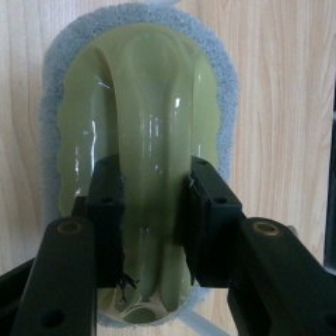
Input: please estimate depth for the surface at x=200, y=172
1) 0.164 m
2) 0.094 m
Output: 2
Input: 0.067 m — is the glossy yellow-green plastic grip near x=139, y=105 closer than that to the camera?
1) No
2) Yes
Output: 1
